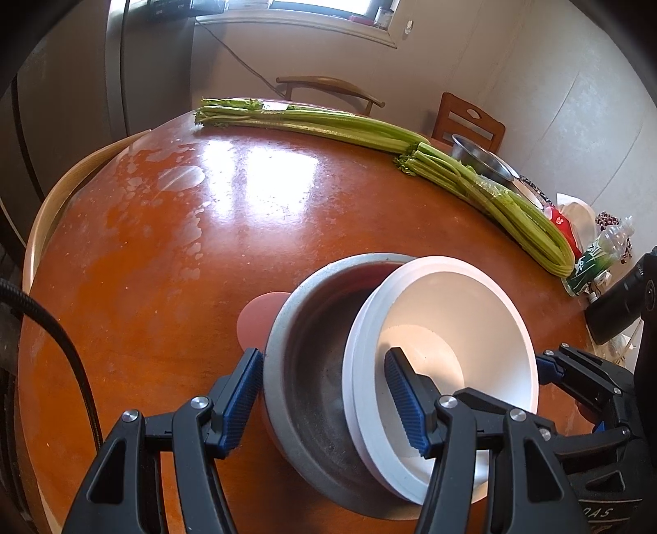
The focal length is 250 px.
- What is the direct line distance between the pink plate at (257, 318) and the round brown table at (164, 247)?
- Around 12.8 centimetres.
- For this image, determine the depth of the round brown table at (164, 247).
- Around 18.9 centimetres.
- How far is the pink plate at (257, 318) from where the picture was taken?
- Around 13.8 centimetres.
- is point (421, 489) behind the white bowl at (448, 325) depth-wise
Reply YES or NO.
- NO.
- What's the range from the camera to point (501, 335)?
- Around 10.6 centimetres.
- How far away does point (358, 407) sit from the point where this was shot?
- Around 6.8 centimetres.
